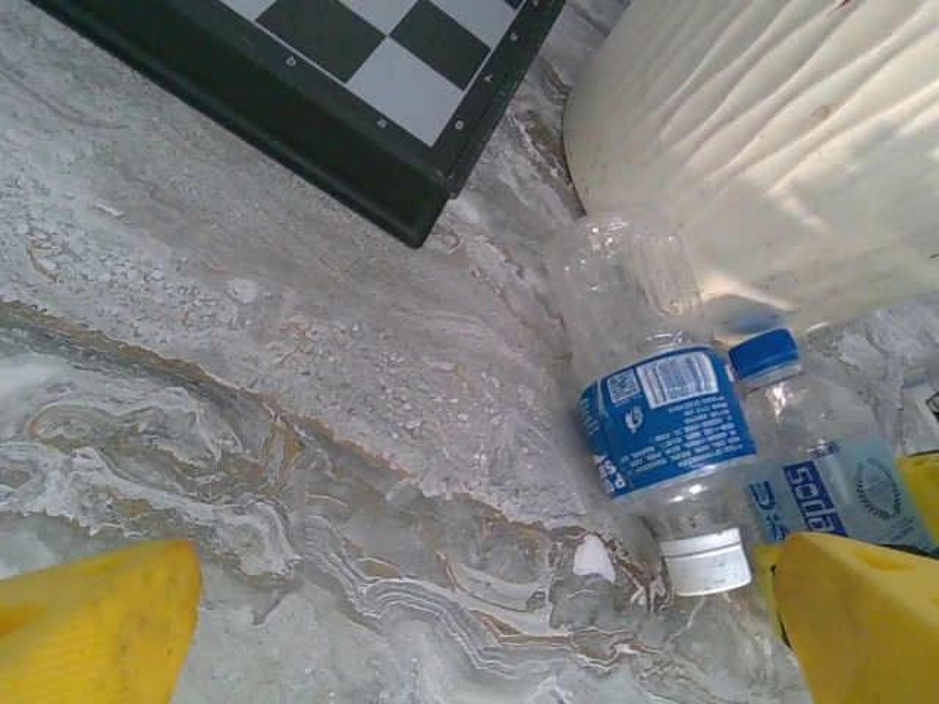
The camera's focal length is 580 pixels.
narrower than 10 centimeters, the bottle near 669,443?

Yes.

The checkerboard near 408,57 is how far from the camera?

24.6 centimeters.

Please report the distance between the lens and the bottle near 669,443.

21.7 centimeters.

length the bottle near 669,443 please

15.7 centimeters.

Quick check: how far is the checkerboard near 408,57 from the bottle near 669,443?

19.3 centimeters.

